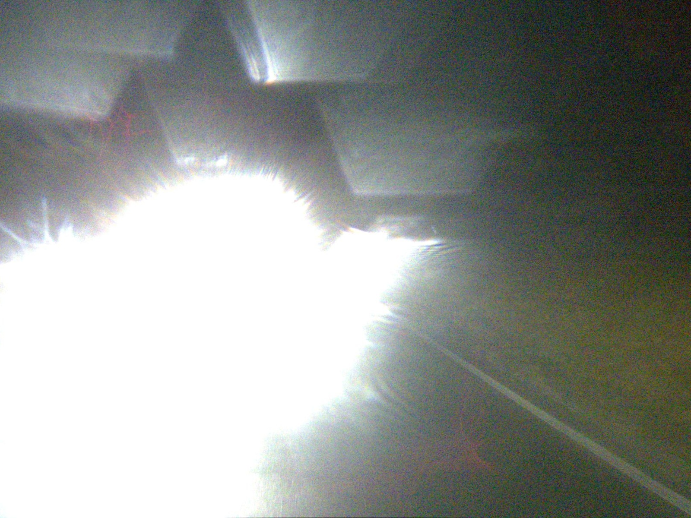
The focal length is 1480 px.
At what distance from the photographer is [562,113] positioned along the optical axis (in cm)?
3794

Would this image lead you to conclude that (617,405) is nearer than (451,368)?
Yes

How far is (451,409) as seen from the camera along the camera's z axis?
45.2ft

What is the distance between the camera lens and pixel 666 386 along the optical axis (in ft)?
48.0

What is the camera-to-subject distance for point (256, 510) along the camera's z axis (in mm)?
8662

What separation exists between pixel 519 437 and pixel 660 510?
10.9 feet

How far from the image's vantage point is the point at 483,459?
10.6 meters

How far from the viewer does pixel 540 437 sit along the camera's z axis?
1214cm

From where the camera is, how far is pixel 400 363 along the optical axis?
18.6 metres

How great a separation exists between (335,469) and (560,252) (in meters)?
21.6

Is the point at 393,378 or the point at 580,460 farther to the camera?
the point at 393,378

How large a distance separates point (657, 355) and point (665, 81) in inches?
610

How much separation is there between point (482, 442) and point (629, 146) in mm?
24219

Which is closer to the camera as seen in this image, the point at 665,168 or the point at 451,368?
the point at 451,368

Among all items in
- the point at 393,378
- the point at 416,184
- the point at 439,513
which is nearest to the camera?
the point at 439,513

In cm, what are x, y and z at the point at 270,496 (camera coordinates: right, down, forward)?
(-46, 144, 903)

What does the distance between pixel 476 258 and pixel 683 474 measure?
125 ft

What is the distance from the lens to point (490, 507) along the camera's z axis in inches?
346

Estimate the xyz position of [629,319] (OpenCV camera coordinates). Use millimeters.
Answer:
(4001, 850, 20850)

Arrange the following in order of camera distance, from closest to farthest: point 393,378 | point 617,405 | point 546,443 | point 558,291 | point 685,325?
point 546,443
point 617,405
point 393,378
point 685,325
point 558,291

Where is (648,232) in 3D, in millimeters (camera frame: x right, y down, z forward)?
(5770, -505, 28138)

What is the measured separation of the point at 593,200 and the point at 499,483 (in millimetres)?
26301

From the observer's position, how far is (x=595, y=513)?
8607 mm
